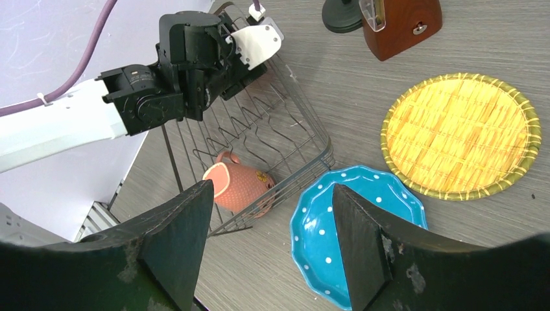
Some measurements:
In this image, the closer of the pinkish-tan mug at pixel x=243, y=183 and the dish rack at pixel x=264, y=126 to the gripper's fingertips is the pinkish-tan mug.
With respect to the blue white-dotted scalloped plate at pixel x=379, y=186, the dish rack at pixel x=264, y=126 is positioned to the left in the frame.
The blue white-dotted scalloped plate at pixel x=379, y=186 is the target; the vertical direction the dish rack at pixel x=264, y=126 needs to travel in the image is down.
